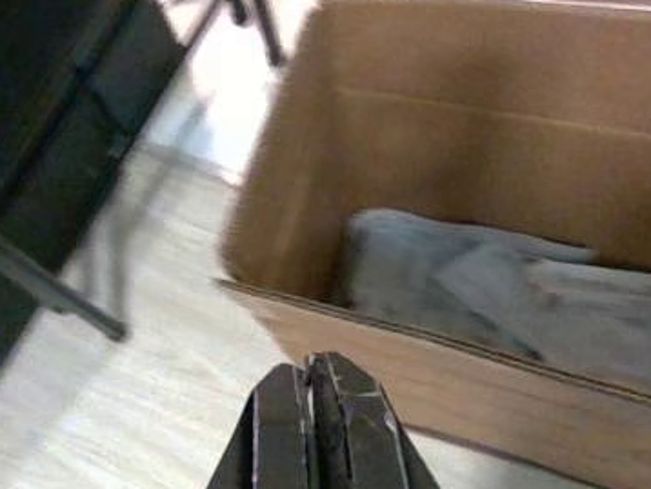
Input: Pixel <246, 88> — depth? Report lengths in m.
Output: About 1.004 metres
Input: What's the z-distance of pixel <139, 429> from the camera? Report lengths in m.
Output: About 0.816 metres
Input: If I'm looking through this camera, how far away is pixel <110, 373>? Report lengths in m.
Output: About 0.856 metres
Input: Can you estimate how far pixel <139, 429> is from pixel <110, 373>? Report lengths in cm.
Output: About 8.3 centimetres
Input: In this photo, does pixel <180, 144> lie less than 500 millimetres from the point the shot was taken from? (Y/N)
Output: N
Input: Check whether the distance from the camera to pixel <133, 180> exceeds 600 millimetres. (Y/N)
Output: Y
